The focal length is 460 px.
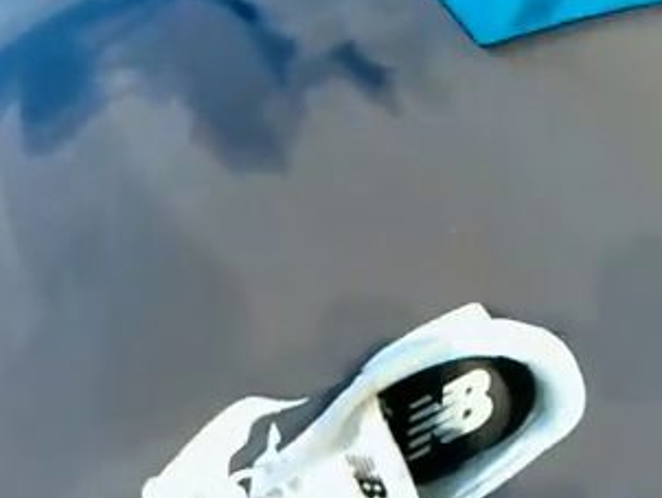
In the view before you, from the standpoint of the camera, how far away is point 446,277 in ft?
0.930

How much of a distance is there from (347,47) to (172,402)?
0.908ft

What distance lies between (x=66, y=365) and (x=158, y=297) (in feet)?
0.315

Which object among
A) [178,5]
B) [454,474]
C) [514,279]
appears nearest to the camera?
[454,474]

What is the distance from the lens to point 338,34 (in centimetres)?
33.3

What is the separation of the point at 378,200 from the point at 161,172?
6.30 inches

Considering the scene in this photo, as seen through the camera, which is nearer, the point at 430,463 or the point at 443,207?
the point at 430,463

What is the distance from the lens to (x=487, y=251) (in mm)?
284

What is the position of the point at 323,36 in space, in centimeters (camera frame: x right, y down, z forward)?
(-1.5, -16.5, 33.3)

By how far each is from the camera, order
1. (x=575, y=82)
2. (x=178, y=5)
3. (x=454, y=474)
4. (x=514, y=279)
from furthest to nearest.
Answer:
(x=178, y=5) → (x=575, y=82) → (x=514, y=279) → (x=454, y=474)

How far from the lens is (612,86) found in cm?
30.4

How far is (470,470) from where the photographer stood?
19.5cm

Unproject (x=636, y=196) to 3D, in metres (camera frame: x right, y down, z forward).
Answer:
(0.216, -0.049, 0.282)

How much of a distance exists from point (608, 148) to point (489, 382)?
20.1cm

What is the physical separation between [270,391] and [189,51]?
27.2 cm

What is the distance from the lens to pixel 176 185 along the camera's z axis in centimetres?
31.8

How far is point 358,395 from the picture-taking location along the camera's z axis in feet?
0.608

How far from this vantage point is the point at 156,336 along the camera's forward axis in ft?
0.973

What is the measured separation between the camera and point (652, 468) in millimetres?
238

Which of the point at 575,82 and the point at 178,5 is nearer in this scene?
the point at 575,82

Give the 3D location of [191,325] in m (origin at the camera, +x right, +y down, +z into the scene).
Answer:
(-0.094, 0.046, 0.295)

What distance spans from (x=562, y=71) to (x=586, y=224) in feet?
0.421

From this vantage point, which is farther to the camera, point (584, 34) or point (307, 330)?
point (584, 34)
